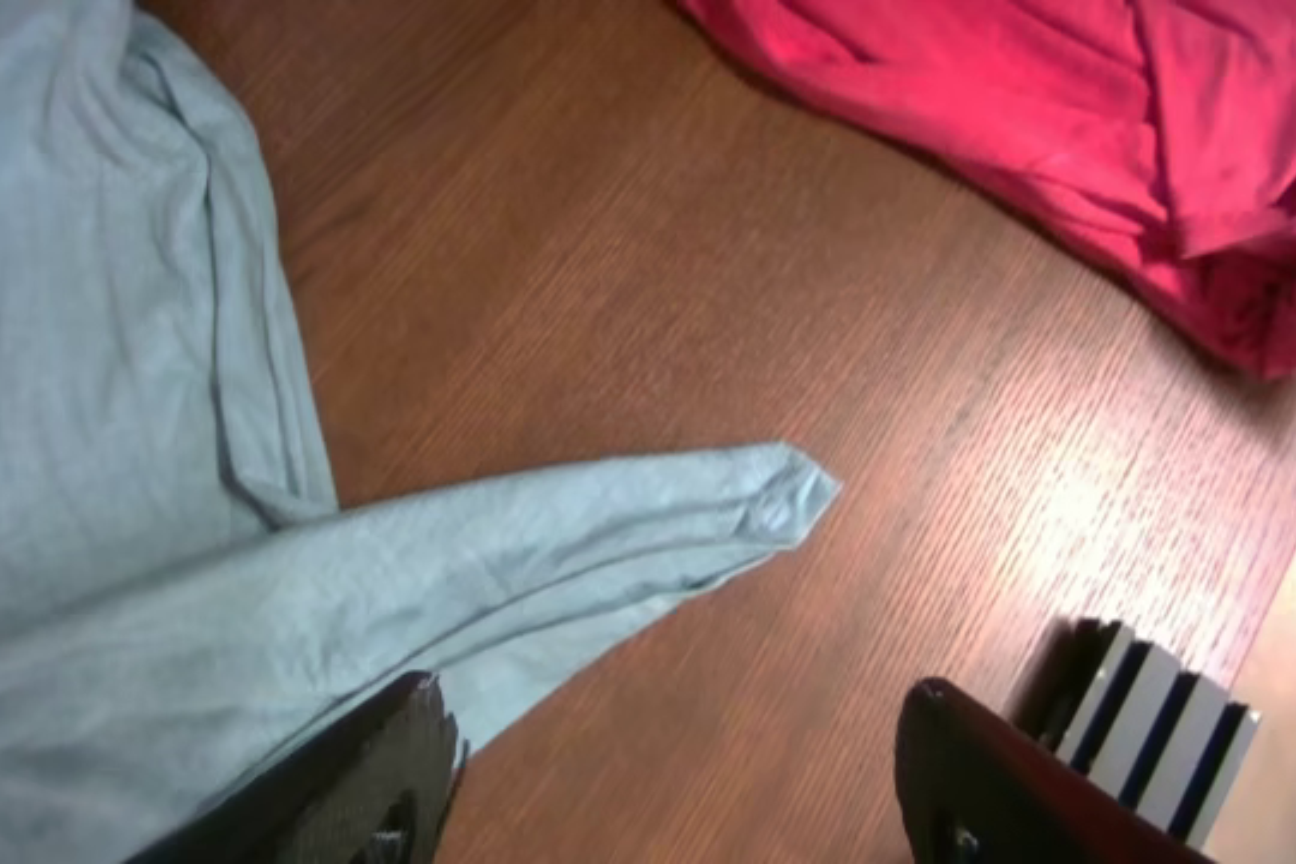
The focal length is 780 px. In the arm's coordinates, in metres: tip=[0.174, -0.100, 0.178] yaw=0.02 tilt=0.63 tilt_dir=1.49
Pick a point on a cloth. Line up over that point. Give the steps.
Cloth: at (1186, 128)
Going straight down, the gripper lands at: (631, 631)
Error right in the image ≈ 0.230 m
Error up in the image ≈ 0.207 m
Image right, in the arm's axes = (cos(yaw), sin(yaw)) = (cos(0.02), sin(0.02)) = (1.000, 0.020)
Image up, in the arm's axes = (-sin(yaw), cos(yaw)) = (-0.020, 1.000)
Move = error right × image right + error up × image up = 0.230 × (1.000, 0.020) + 0.207 × (-0.020, 1.000) = (0.226, 0.212) m
Target = tip + move = (0.174, -0.100) + (0.226, 0.212) = (0.400, 0.112) m
Distance to move = √(0.226² + 0.212²) = 0.310 m
Lined up to begin with (within 0.02 m)? 0.310 ≥ 0.02, so no
